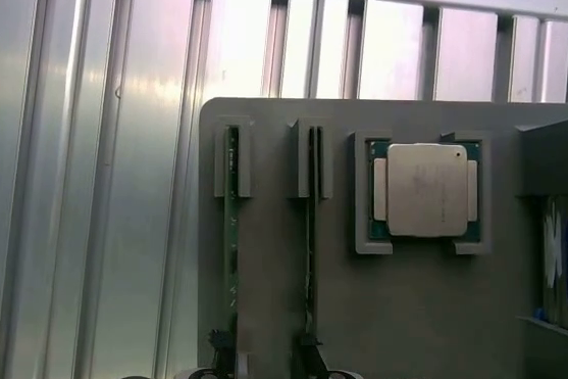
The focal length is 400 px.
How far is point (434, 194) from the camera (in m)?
0.184
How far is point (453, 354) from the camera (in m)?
0.196
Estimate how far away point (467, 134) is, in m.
0.189
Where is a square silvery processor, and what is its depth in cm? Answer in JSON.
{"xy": [425, 174], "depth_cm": 18.5}
